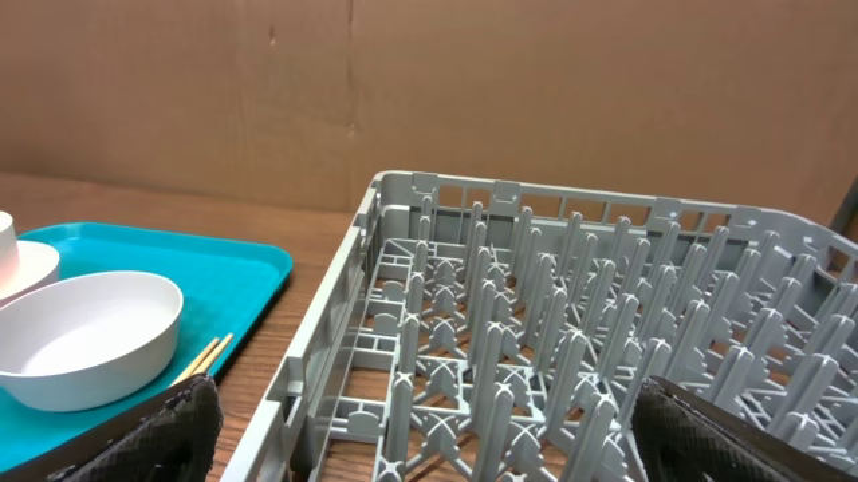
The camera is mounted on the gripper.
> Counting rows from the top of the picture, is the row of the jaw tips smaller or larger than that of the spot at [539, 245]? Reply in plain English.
The row number is larger for the jaw tips.
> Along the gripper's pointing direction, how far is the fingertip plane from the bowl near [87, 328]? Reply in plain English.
Only counting the approach direction, the bowl near [87, 328] is forward of the fingertip plane by 210 mm.
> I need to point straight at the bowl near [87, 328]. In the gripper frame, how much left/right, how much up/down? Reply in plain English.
The sideways and vertical offset from the gripper's axis to the bowl near [87, 328] is 272 mm left and 138 mm down.
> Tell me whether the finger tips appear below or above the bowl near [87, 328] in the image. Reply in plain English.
In the image, the finger tips are below the bowl near [87, 328].
